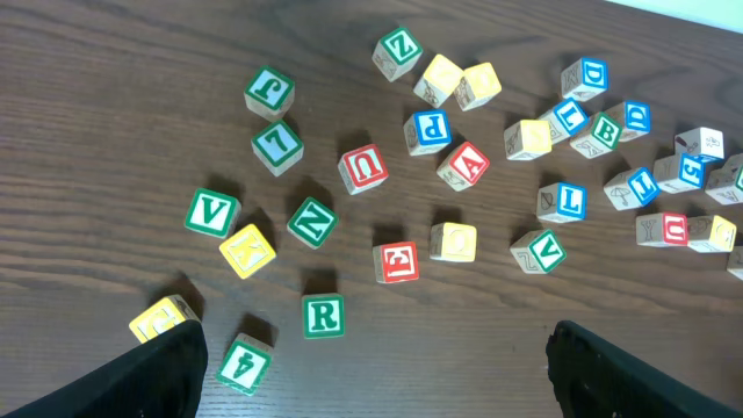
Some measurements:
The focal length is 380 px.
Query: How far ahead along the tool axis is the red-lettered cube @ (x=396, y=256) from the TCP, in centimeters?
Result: 18.3 cm
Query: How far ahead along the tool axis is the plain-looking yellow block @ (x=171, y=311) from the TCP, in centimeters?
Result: 13.0 cm
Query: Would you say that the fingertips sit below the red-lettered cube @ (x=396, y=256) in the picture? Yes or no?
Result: Yes
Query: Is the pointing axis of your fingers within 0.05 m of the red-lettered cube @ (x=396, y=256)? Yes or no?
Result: No
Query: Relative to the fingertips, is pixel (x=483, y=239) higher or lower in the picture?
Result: Higher
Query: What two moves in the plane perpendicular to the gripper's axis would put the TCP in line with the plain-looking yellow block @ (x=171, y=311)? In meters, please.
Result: Left: 0.139 m, down: 0.105 m
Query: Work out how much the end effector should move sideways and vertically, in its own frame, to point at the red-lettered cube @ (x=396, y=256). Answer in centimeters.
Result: Right: 1.8 cm, down: 9.3 cm
